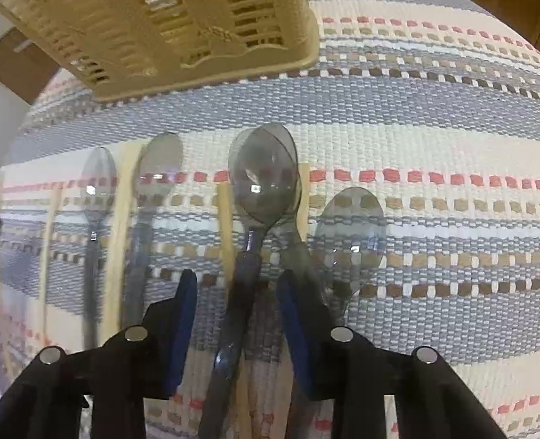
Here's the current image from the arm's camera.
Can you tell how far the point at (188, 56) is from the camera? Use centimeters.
roughly 15.4cm

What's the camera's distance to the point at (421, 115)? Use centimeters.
roughly 14.2cm

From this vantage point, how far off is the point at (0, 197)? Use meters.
roughly 0.211m

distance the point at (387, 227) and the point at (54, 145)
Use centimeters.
roughly 27.0cm

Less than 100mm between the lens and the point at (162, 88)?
no

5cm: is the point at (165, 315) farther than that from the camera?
yes

